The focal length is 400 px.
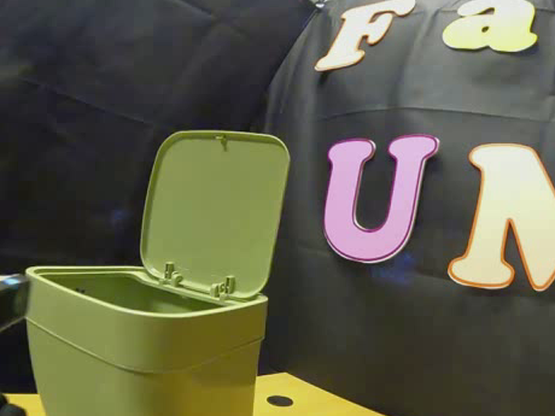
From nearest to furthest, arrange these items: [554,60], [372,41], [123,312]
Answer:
[123,312], [554,60], [372,41]

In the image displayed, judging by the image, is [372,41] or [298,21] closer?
[372,41]

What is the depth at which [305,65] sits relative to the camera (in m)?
1.354

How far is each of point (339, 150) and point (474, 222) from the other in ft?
1.514

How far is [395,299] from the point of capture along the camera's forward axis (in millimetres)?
763

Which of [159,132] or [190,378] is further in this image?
[159,132]

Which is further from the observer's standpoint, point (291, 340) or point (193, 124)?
point (193, 124)

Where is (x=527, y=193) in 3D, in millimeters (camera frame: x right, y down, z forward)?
(455, -46, 608)

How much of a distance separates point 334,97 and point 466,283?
0.765m

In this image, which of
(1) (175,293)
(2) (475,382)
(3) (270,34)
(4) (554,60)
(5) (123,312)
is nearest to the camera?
(5) (123,312)

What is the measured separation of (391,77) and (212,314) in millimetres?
918

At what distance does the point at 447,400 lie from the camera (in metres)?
0.603

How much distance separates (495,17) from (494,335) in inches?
37.52

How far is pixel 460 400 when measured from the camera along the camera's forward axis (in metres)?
0.580

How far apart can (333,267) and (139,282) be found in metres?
0.560

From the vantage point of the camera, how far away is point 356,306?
2.754 ft

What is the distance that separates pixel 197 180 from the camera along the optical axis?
482mm

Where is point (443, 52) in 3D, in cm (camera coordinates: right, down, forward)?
(39.1, -49.9, 91.1)

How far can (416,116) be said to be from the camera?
0.878 meters

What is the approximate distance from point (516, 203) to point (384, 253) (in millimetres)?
313

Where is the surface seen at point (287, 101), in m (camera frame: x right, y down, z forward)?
(0.008, -0.415, 1.319)

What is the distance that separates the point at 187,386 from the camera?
0.286 metres

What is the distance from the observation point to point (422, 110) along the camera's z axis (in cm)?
87.2
